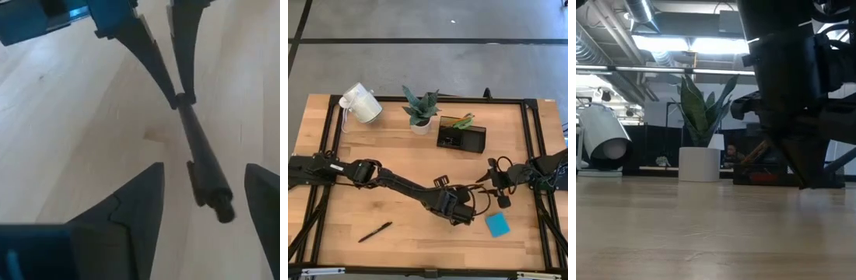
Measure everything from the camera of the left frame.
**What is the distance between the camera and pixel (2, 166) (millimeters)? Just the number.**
197

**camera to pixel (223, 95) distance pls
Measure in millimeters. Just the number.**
223

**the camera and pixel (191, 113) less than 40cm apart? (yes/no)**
Yes

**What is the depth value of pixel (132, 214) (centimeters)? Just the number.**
6.7

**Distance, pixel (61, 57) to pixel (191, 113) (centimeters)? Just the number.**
16.6

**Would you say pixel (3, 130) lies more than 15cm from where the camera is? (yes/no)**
Yes

